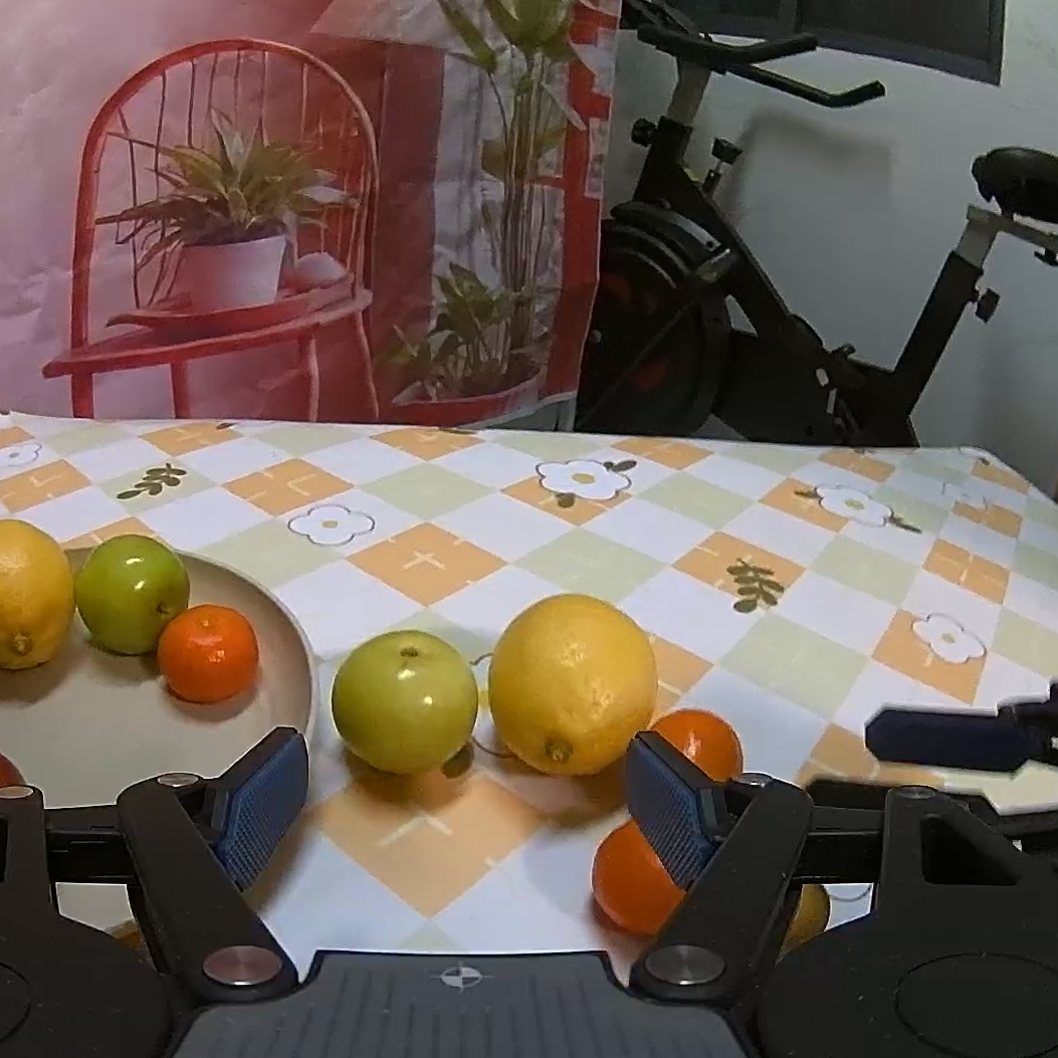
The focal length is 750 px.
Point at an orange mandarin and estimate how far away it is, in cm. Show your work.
Position in the image: (208, 652)
Edge pixels: (196, 605), (220, 703)
Span in the image = sqrt((220 - 196)^2 + (703 - 605)^2) = 101 px
True span: about 3.6 cm
Distance from the camera = focal length * true span / span in the image = 750 * 3.6 / 101 = 26.7 cm
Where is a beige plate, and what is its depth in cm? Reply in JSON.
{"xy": [268, 610], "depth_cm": 27.6}
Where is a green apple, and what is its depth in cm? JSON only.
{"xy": [133, 592], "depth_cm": 26.0}
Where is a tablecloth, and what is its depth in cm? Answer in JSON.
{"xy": [680, 530], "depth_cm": 39.8}
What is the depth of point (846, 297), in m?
1.30
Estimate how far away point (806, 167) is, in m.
1.25
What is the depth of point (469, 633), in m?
0.31
